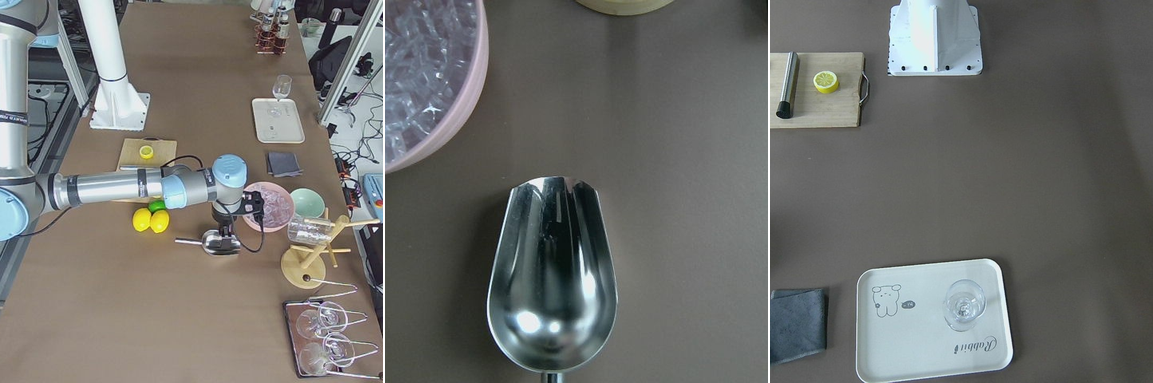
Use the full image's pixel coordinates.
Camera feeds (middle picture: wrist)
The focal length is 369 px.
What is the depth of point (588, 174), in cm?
35.7
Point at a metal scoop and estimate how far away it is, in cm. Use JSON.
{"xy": [553, 288], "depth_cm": 32.4}
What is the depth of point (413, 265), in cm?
35.3
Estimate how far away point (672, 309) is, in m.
0.350
